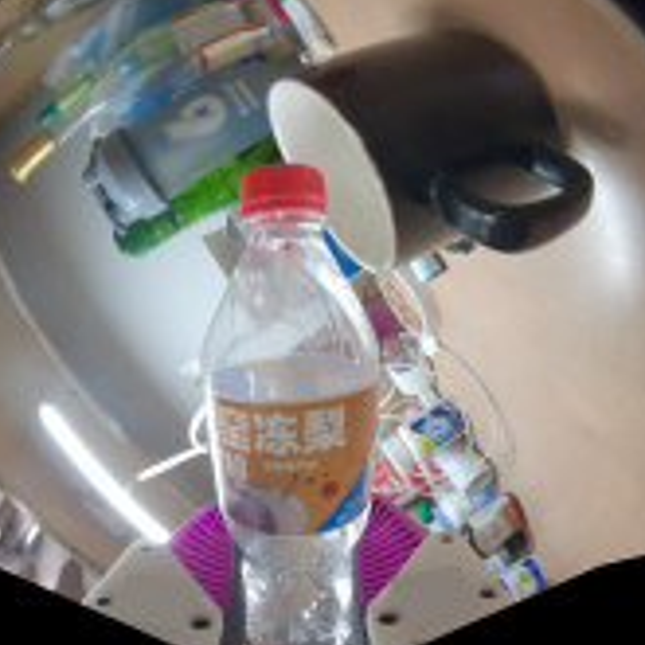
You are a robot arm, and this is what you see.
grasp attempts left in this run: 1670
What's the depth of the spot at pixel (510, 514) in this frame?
It's roughly 32.9 centimeters from the lens.
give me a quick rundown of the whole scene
A gripper with purple fingers is holding a clear plastic bottle with a red cap and an orange label. Behind it, a black mug with a white inside lies on its side near a grey shaker-style bottle and a green item. More small containers and a white cable are scattered on the right over a pale surface.
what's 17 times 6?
It's 102
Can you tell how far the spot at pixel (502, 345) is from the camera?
Around 25.1 centimeters.
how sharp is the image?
Soft and low-res, a bit blurry
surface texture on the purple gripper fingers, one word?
Ridged
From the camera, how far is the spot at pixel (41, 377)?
Somewhere near 37.1 centimeters.
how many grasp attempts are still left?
There are 1670 grasp attempts left.
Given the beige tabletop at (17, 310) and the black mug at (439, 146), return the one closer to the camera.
The black mug is nearer.
